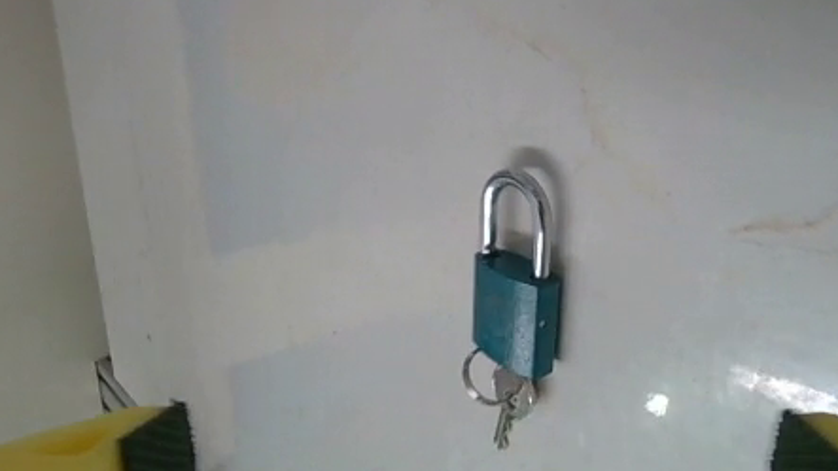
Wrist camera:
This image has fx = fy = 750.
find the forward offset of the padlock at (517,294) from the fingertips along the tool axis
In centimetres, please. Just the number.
7.2
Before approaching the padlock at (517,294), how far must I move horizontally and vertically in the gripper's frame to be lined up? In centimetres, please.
right 0.8, down 2.8
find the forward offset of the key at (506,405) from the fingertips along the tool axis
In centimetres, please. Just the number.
7.4
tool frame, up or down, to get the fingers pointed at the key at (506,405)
down
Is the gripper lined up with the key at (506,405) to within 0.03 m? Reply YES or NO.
NO
